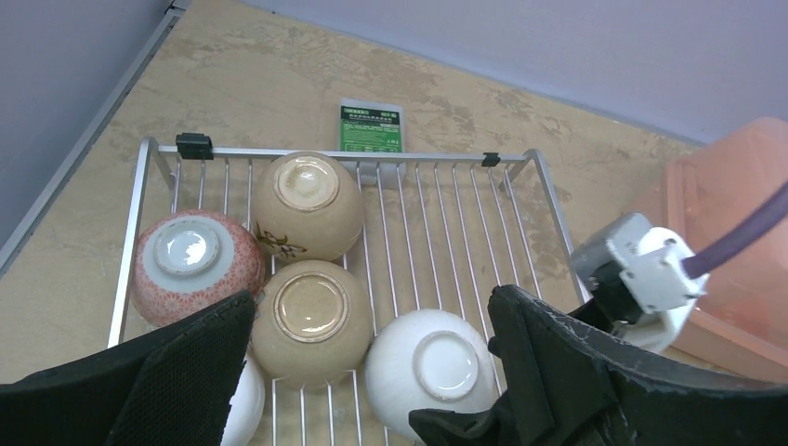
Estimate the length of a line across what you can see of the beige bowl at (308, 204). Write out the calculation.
Real size ~ 10.3 cm
Opposite edges: (252, 206), (362, 206)
Size in pixels = 362 - 252 = 110 px
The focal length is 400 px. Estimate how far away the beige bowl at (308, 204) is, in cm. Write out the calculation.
Depth = focal length * real size / size in pixels = 400 * 10.3 / 110 = 37.5 cm
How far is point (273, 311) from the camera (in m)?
0.31
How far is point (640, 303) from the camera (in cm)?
15.0
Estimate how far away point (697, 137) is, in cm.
71.1
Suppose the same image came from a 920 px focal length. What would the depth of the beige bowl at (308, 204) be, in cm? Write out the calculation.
Depth = focal length * real size / size in pixels = 920 * 10.3 / 110 = 86.1 cm
